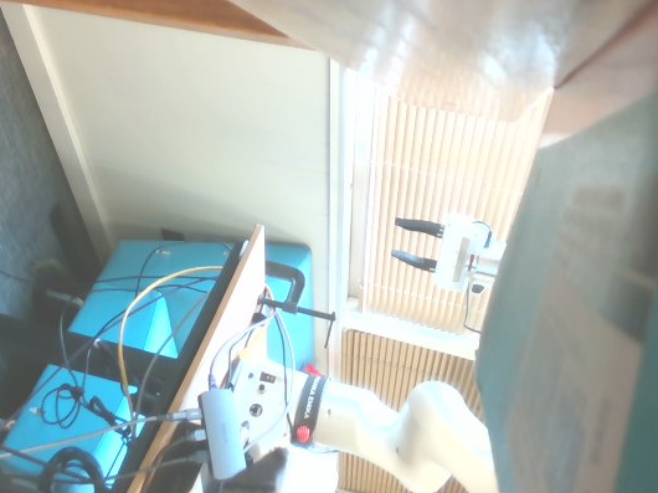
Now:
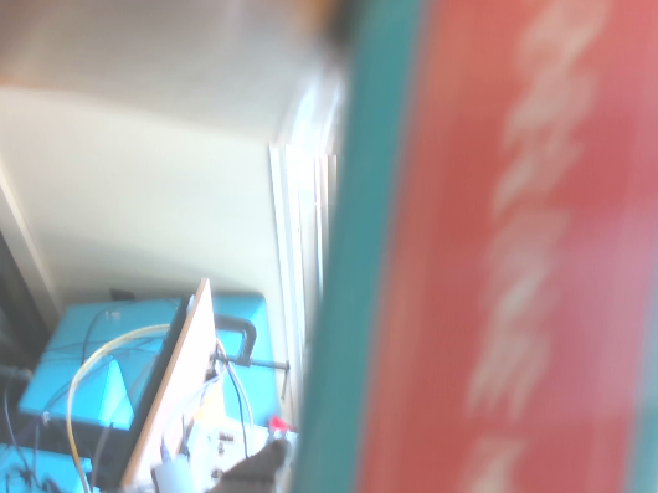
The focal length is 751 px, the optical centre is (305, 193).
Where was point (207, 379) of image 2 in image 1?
[255, 321]
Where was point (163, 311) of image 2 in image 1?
[213, 253]
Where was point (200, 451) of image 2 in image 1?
[242, 388]
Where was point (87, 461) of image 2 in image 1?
[132, 387]
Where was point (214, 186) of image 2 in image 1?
[270, 135]
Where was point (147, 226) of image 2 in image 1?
[201, 170]
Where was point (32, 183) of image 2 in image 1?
[94, 118]
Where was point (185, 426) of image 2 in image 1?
[231, 362]
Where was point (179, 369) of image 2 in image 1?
[230, 308]
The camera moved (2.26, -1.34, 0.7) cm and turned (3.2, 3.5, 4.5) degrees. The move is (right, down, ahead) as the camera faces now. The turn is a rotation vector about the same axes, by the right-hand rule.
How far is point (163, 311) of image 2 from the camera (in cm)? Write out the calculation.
In image 1: (213, 253)
Lens distortion: small
Without the rotation = (213, 253) rotated by (-3.2, -3.5, -4.5) degrees = (172, 305)
Shift in x = 172 - 163 = 9 px, too small to triangulate
Estimated depth ≈ 248.9 cm
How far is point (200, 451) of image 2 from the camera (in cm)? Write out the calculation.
In image 1: (242, 388)
Lens distortion: small
Without the rotation = (242, 388) rotated by (-3.2, -3.5, -4.5) degrees = (212, 441)
Shift in x = 212 - 200 = 12 px
Pixels from centre = 212 - 305 = -93 px
Depth = (focal length · move right - pixels from centre · move ahead) / shift = (751 · 2.26 - (-93) · 0.7) / 12 = (1697.26 - (-65.1)) / 12 = 1762.36 / 12 = 146.9 cm
